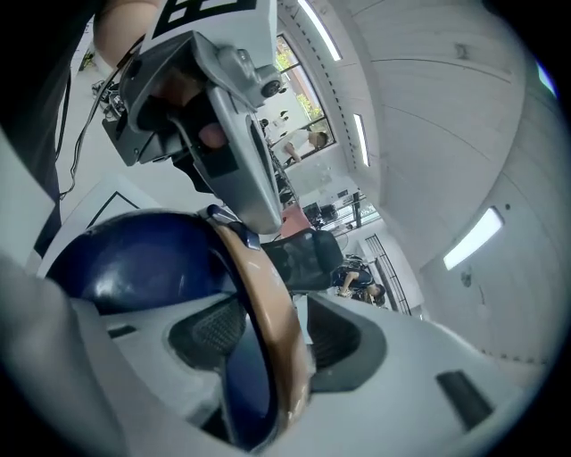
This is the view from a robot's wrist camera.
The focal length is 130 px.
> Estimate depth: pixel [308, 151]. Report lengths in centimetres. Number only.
380.6
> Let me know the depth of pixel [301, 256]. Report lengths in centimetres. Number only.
100.8
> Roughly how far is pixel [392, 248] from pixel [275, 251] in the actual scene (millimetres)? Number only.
7634
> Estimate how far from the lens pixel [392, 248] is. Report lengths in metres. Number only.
5.818
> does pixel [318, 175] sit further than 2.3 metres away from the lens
Yes.
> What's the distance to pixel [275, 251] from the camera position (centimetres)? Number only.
113.0
